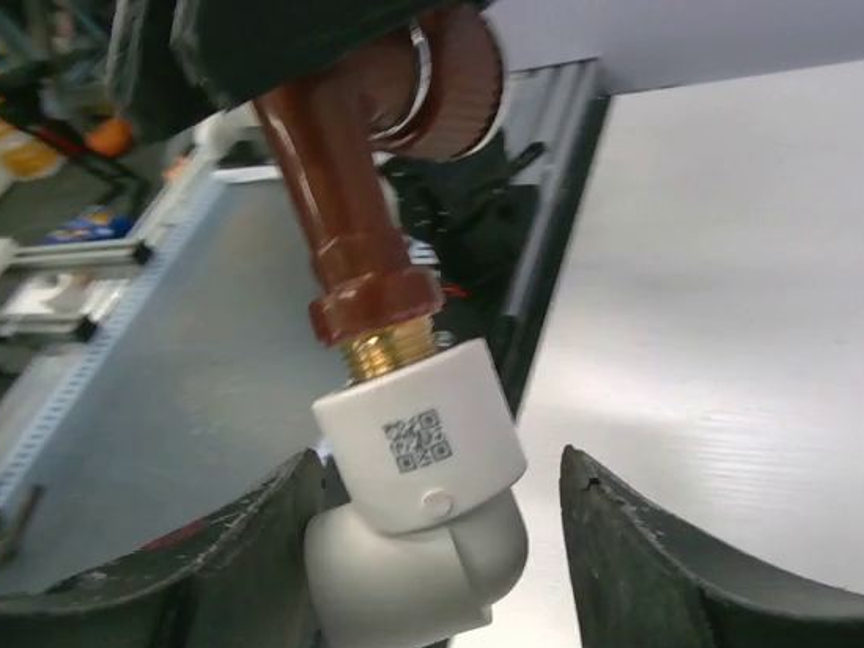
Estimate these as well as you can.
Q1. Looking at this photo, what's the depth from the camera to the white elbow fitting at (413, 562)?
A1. About 11.8 centimetres.

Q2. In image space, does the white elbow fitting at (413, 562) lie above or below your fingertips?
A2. Below.

